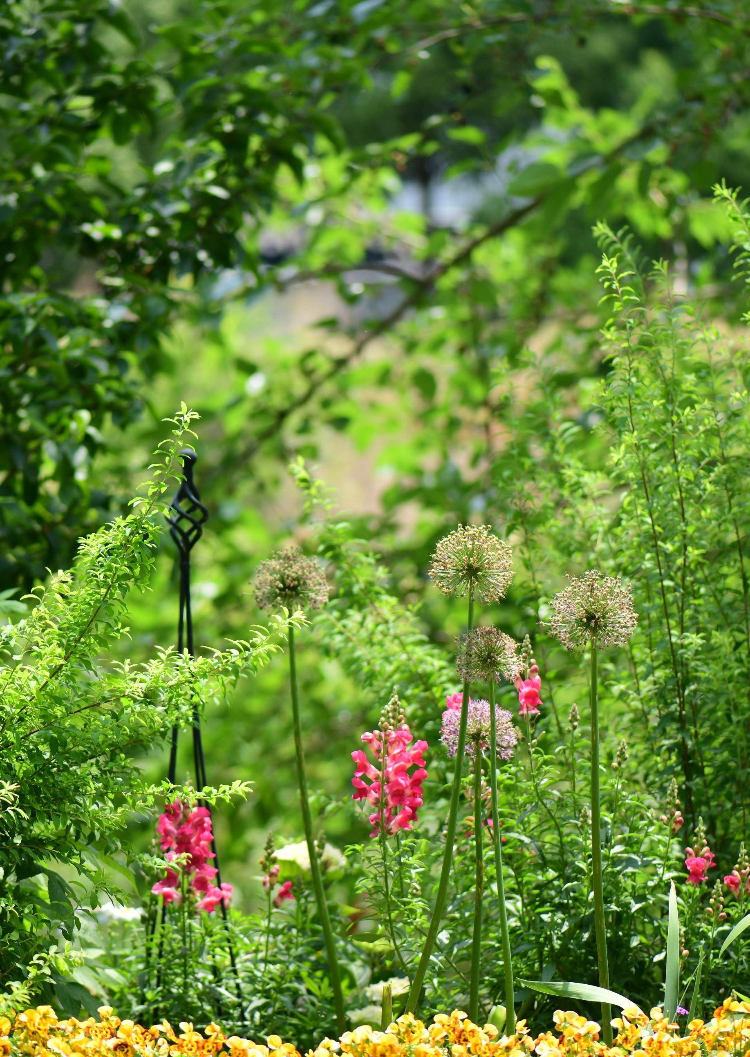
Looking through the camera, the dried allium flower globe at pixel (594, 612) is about 198 centimeters away.
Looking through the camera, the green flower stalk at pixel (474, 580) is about 203 centimeters away.
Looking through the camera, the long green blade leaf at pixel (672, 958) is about 202 centimeters away.
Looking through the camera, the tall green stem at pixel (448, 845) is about 203 centimeters away.
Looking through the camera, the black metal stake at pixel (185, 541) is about 250 centimeters away.
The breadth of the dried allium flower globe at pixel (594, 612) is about 11 centimeters.
